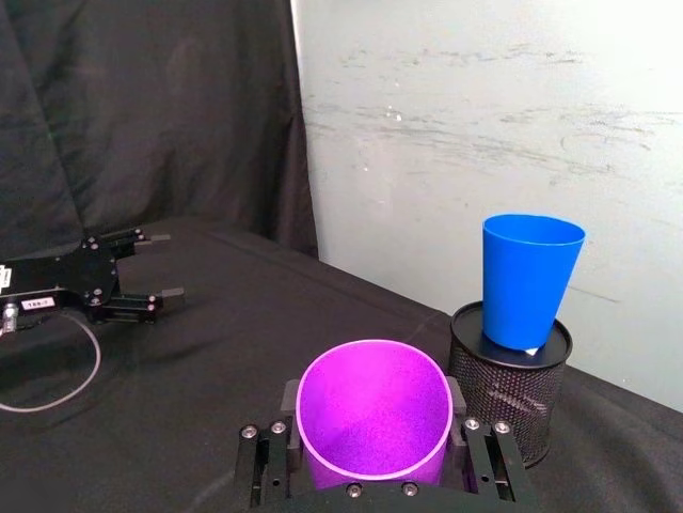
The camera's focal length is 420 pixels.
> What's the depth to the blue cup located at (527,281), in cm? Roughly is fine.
Depth: 26 centimetres.
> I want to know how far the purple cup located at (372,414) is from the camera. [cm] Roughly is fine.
The camera is 17 centimetres from the purple cup located at (372,414).
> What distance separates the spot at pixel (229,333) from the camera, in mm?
Depth: 477 millimetres.
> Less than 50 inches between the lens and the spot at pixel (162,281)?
yes
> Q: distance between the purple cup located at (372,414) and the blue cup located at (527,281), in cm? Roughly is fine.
That's roughly 14 centimetres.
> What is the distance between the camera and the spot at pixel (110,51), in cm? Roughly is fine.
The depth is 70 centimetres.
